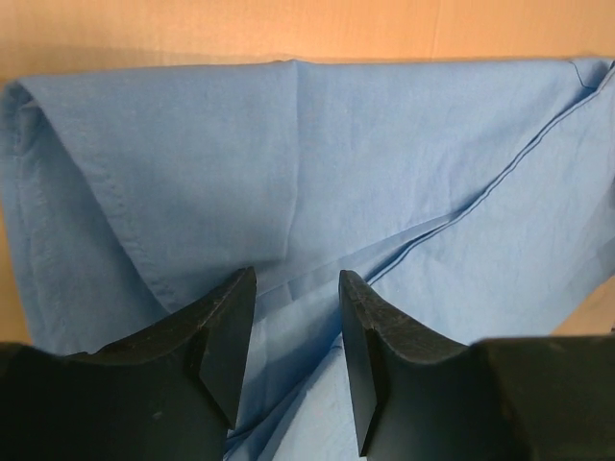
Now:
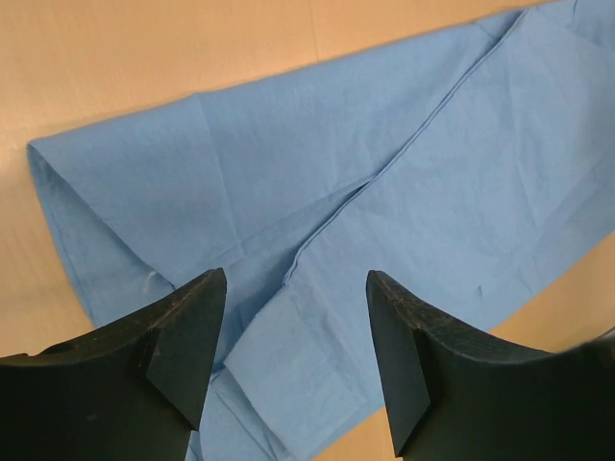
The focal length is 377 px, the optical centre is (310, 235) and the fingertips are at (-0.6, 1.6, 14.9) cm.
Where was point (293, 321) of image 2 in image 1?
[336, 394]
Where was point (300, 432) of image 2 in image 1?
out of view
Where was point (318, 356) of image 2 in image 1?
[348, 431]
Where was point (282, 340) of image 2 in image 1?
[321, 422]
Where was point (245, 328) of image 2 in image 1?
[276, 409]
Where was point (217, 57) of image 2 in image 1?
[330, 14]
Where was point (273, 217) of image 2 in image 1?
[335, 252]
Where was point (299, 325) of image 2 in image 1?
[340, 399]
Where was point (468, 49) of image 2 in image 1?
[562, 91]
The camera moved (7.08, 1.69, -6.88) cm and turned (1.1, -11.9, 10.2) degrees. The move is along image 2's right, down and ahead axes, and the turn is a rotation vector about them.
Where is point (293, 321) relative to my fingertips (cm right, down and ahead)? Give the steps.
Same point in image 1: (336, 394)
Lens distortion: small
With the camera's turn undone = (336, 394) rotated by (-1.1, 11.9, -10.2) degrees = (448, 395)
Disparity in x = 448 - 293 = 155 px
Pixels from centre = 448 - 310 = 138 px
Depth = (focal length · move right - pixels from centre · move ahead) / disparity = (377 · 7.08 - 138 · (-6.88)) / 155 = (2669.16 - (-949.44)) / 155 = 3618.6 / 155 = 23.3 cm
Right of the camera = (x - centre x) · depth / focal length = (293 - 310) · 23.3 / 377 = -1.1 cm
Down from the camera = (y - centre y) · depth / focal length = (321 - 235) · 23.3 / 377 = 5.3 cm
From the fingertips = (right, down, depth) - fingertips = (-1.1, 5.3, 23.3) - (-0.6, 1.6, 14.9) = (-0.5, 3.7, 8.4) cm
Would the fingertips close on that exact spot? no
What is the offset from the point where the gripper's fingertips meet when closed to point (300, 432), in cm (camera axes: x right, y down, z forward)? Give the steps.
Same point in image 1: out of view, so can't triangulate
Depth by eye ≈ 24.9 cm
Right of the camera = (x - centre x) · depth / focal length = (300 - 310) · 24.9 / 377 = -0.7 cm
Down from the camera = (y - centre y) · depth / focal length = (432 - 235) · 24.9 / 377 = 13.0 cm
From the fingertips = (right, down, depth) - fingertips = (-0.7, 13.0, 24.9) - (-0.6, 1.6, 14.9) = (-0.1, 11.4, 10.0) cm
Would the fingertips close on that exact spot? no
